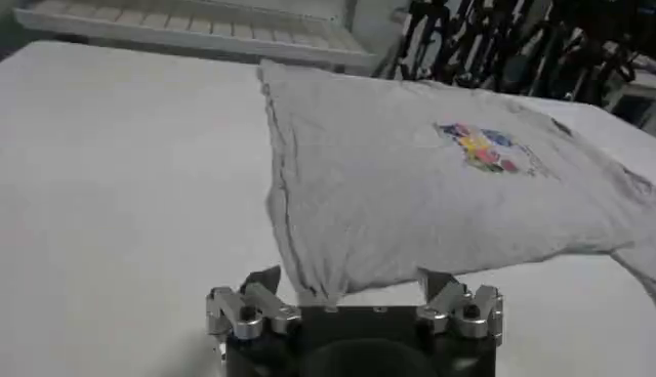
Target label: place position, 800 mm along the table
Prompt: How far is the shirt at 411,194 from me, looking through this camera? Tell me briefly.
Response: The camera sees the shirt at 411,194 at a depth of 38.7 cm.

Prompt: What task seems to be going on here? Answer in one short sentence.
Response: A robot seems to be handling or folding a shirt on a table.

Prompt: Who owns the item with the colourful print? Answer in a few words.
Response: Can't tell from the photo.

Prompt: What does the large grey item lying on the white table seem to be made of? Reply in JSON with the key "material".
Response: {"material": "fabric"}

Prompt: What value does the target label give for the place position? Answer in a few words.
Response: 800 mm

